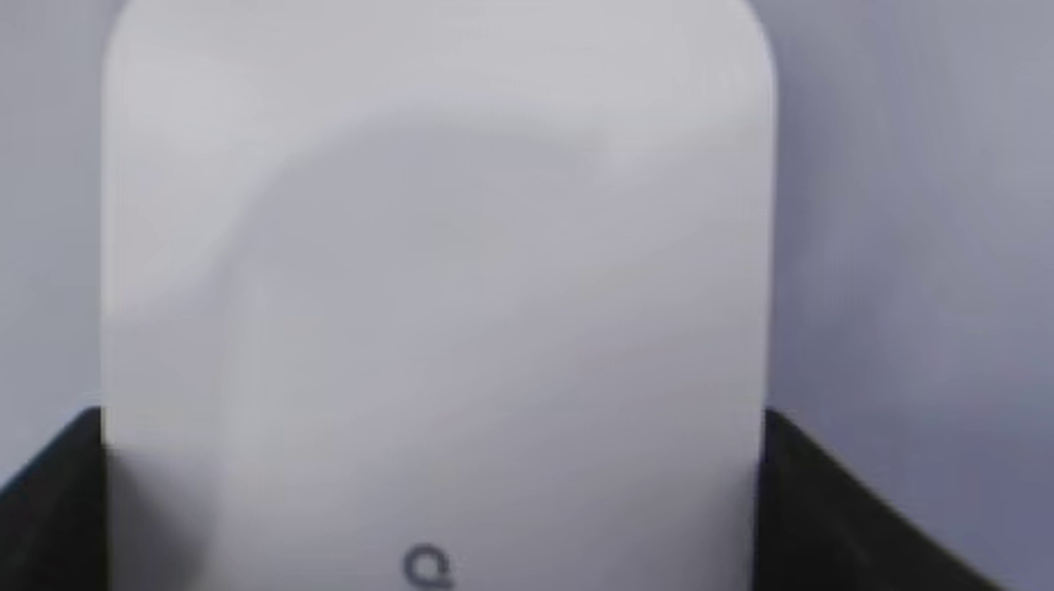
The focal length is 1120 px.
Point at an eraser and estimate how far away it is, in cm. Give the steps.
Location: (431, 259)
Endpoints: (104, 374), (764, 381)
Apparent size = sqrt((764 - 104)**2 + (381 - 374)**2) = 660 px
Real size ~ 6.1 cm
Depth = focal length * real size / apparent size = 1120 * 6.1 / 660 = 10.4 cm
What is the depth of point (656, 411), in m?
0.10
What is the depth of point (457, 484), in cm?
10.3
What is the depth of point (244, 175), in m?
0.10
